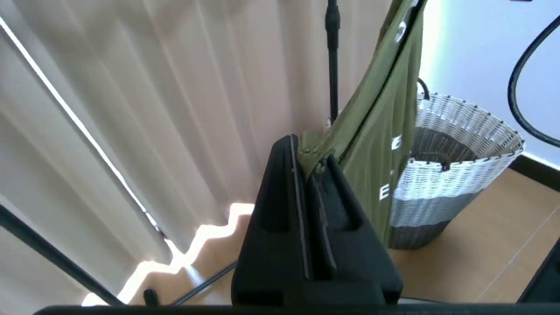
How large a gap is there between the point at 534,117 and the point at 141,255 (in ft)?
5.316

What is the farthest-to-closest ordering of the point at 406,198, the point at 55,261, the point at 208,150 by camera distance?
the point at 208,150 > the point at 406,198 > the point at 55,261

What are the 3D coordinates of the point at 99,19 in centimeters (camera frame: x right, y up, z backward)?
(-39.7, 30.6, -63.6)

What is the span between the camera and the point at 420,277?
3.090 feet

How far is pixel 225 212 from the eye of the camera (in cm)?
117.5

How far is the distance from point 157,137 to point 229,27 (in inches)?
15.27

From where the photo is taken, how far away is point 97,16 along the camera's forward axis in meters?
0.632

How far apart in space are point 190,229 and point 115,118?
542 mm

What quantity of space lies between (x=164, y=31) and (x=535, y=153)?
4.758ft

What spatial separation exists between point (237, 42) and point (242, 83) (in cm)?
13.2

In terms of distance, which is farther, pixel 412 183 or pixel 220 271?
pixel 220 271

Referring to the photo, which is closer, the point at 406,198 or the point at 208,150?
the point at 406,198

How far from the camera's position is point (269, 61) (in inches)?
36.33

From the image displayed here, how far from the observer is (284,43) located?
0.909 metres

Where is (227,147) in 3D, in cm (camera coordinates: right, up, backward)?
(-17.2, 3.1, -101.5)

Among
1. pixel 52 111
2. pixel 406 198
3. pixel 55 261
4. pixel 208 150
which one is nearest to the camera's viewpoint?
pixel 55 261

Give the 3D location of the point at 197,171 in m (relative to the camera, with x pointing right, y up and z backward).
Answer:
(-0.269, -0.054, -0.970)

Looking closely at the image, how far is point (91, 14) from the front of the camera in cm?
62.8

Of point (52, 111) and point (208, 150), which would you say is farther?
point (208, 150)

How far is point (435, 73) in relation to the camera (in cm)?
137.5

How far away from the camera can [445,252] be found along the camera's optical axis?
38.63 inches

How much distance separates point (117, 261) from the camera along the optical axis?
101.0 cm

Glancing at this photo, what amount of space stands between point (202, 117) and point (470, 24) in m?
1.151
